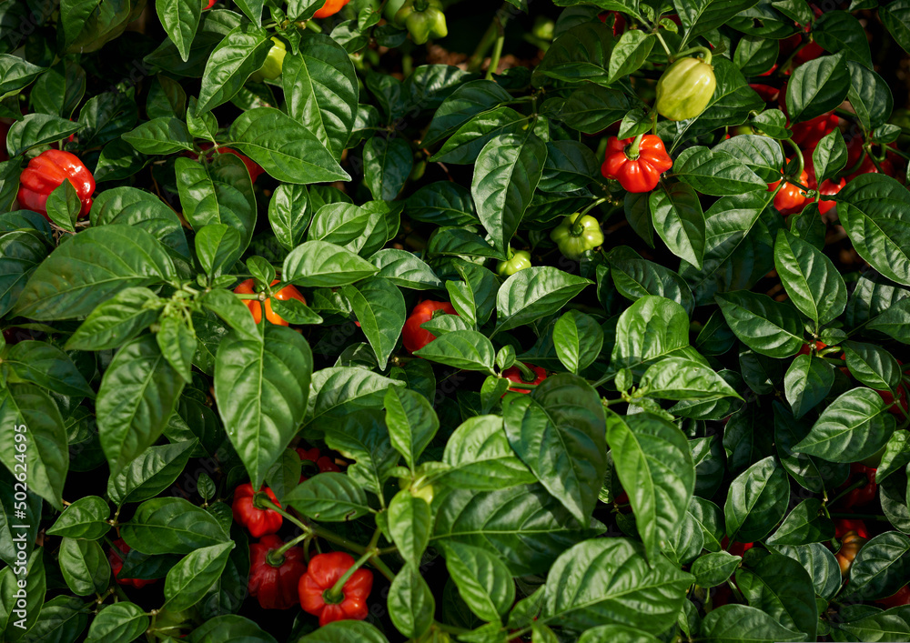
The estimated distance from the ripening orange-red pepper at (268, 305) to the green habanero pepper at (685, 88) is 249 millimeters.
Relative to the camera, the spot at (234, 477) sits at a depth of 458 millimeters.
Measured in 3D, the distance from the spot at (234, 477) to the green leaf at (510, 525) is 165 millimeters.
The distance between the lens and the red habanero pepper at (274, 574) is 452 millimeters.
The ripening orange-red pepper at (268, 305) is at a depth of 425 millimeters.
